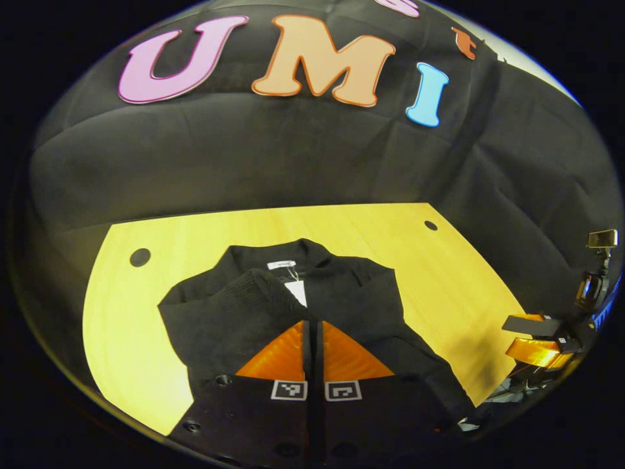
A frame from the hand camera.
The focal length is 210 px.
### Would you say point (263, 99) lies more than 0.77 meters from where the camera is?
Nope.

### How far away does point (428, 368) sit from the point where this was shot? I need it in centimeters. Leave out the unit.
22.8

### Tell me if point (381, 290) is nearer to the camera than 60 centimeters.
Yep.

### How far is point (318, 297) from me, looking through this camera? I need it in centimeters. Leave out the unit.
31.4

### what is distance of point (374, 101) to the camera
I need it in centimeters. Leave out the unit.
40.6

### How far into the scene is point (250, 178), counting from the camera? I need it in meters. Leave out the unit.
0.485

